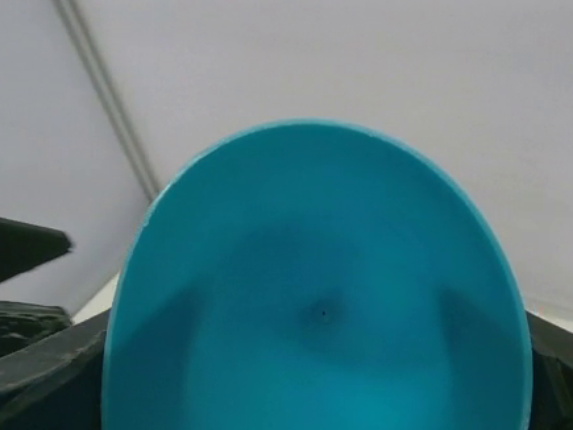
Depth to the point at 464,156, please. Maybe 63.5 centimeters.
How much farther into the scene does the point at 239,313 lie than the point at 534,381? That's about 4.0 centimeters.
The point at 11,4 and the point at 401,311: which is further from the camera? The point at 11,4 is the more distant one.
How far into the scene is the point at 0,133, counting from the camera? About 79.6 centimeters.
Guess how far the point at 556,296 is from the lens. I'd say 69.6 centimeters.
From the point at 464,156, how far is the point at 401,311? I'd say 57.1 centimeters.
